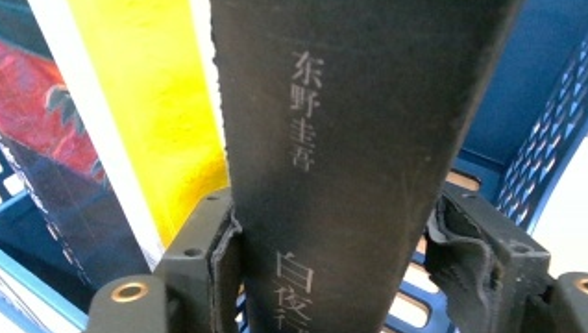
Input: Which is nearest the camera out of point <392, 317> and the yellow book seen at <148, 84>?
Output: the yellow book seen at <148, 84>
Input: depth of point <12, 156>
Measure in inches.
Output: 5.1 inches
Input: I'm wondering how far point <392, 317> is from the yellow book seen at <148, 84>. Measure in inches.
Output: 6.6 inches
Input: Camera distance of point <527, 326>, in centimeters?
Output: 7.0 centimeters
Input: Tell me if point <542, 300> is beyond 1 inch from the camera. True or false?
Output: true
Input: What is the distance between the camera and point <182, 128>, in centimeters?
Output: 13.9 centimeters
